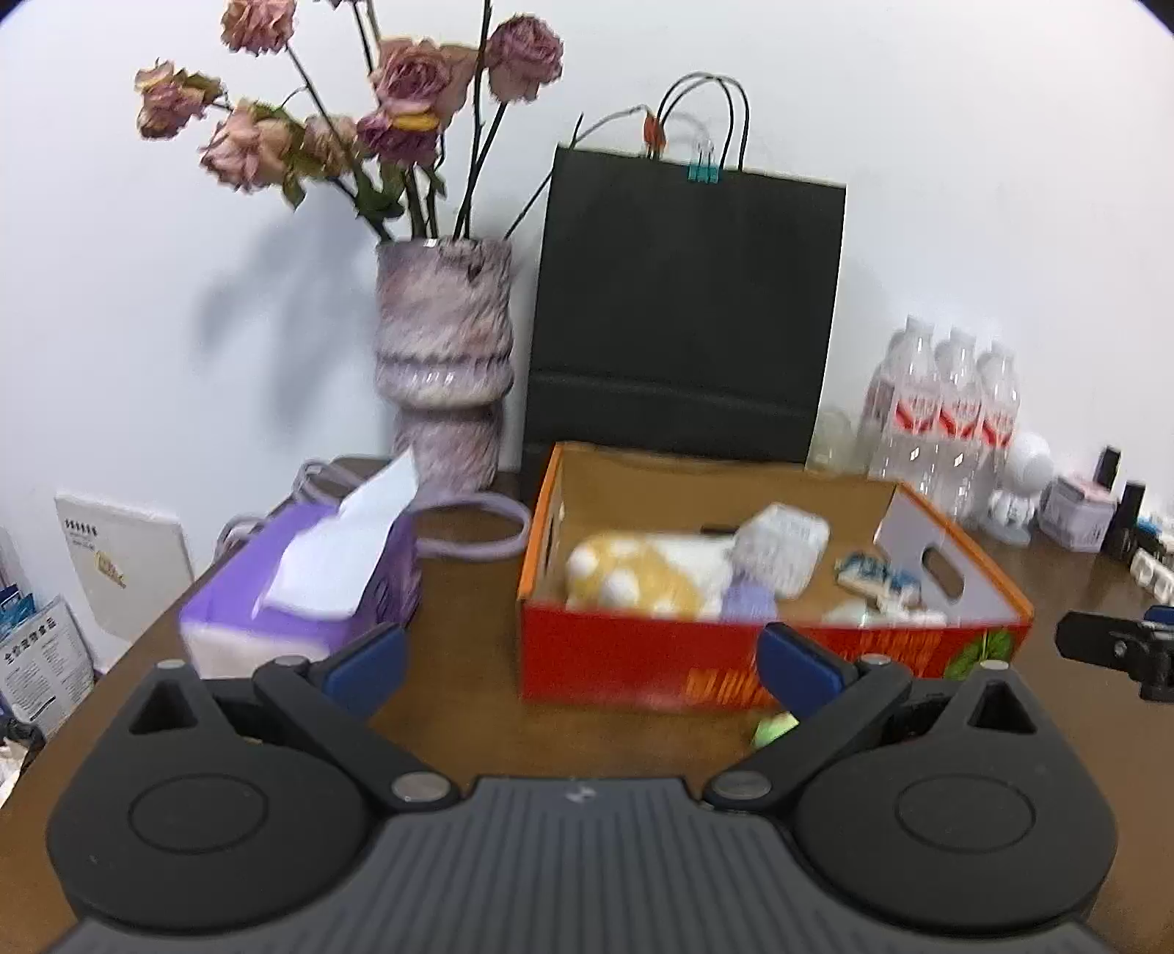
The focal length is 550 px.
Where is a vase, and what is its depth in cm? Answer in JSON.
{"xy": [446, 336], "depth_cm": 43.6}
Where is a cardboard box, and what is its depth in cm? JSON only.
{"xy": [577, 657], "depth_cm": 26.8}
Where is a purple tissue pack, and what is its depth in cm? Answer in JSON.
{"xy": [230, 634], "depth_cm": 22.2}
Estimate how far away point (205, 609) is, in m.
0.227
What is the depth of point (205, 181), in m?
0.492
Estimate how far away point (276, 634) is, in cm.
22.0
